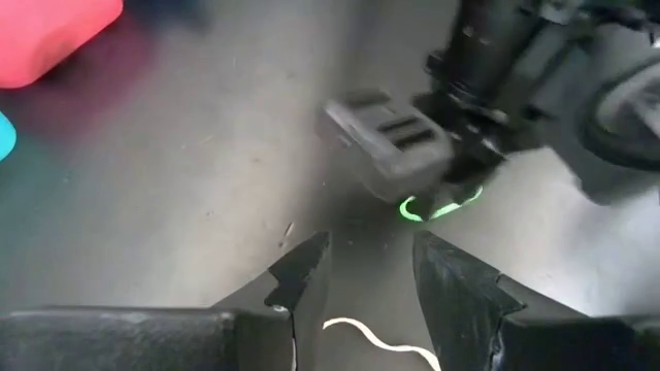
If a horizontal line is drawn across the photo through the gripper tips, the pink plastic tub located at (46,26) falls above it.
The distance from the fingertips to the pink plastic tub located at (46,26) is 25.1 cm.
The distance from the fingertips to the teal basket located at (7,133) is 23.6 cm.
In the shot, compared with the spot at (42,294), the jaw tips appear higher.
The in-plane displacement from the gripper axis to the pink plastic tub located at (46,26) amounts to 19.4 cm to the left and 8.1 cm up.
